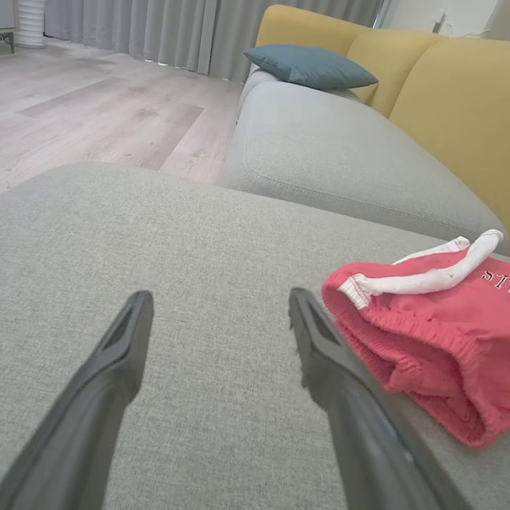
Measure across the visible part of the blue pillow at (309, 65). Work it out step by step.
Actual size ≈ 64.6 cm
Opposite edges: (247, 50), (378, 82)
Size in pixels = sqrt((378 - 247)^2 + (82 - 50)^2) = 135 px
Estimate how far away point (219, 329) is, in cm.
23.8
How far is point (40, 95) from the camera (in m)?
1.786
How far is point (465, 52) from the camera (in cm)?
104.8
